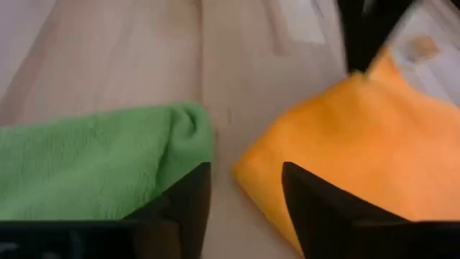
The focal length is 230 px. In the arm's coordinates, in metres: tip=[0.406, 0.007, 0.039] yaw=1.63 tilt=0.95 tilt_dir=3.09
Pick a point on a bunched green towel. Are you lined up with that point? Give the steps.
Bunched green towel: pixel (94, 165)
Going straight down, the gripper lands at: (234, 200)
Gap right in the picture ≈ -0.079 m
Gap up in the picture ≈ 0.007 m
Picture right, in the arm's axes = (cos(yaw), sin(yaw)) = (cos(1.63), sin(1.63)) = (-0.059, 0.998)
Picture up, in the arm's axes = (-sin(yaw), cos(yaw)) = (-0.998, -0.059)
Move = gap right × picture right + gap up × picture up = -0.079 × (-0.059, 0.998) + 0.007 × (-0.998, -0.059) = (-0.002, -0.079) m
Target = tip + move = (0.406, 0.007) + (-0.002, -0.079) = (0.404, -0.072) m
Length of the move = √((-0.002)² + (-0.079)²) = 0.079 m
Lined up (within 0.02 m)? 0.079 ≥ 0.02, so no
